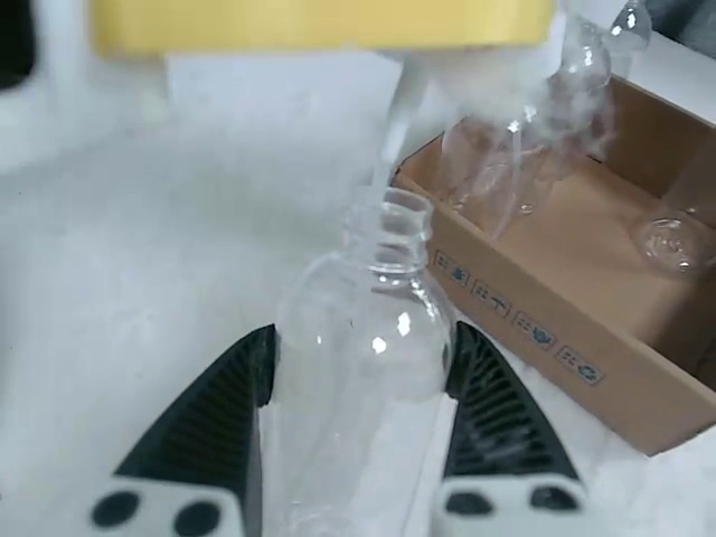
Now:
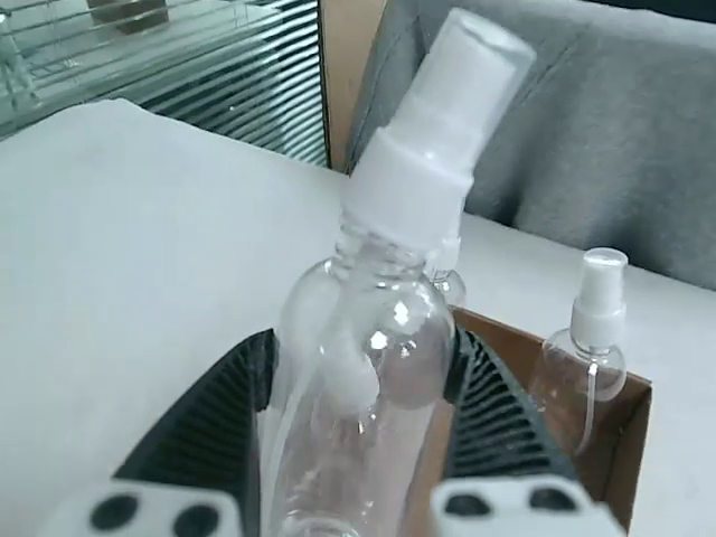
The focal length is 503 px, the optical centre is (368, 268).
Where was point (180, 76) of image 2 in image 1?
out of view
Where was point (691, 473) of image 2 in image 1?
out of view
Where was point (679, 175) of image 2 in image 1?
out of view
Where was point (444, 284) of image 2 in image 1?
[626, 37]
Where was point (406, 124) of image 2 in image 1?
moved
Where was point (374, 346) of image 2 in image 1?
moved
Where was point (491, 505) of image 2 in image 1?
on the gripper
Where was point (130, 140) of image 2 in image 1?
out of view
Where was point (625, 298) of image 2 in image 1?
out of view
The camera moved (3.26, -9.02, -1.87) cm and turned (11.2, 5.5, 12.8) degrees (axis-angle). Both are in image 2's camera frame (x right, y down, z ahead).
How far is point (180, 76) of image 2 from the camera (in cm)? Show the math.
In image 1: out of view, so can't triangulate
Depth ≈ 83.9 cm
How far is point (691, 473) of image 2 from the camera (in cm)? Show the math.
In image 1: out of view, so can't triangulate
Depth ≈ 29.4 cm
